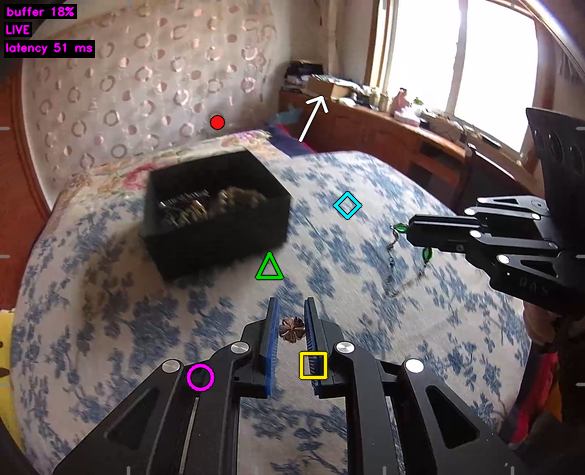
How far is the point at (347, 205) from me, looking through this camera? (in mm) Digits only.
290
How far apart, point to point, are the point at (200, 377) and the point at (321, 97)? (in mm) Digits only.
1938
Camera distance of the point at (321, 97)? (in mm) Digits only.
1507
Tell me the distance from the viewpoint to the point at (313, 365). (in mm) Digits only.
75
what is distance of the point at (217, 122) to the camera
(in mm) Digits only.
1767
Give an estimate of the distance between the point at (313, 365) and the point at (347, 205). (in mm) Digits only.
247
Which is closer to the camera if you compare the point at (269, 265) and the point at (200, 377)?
point at (200, 377)
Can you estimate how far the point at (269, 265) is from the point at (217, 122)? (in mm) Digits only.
2069
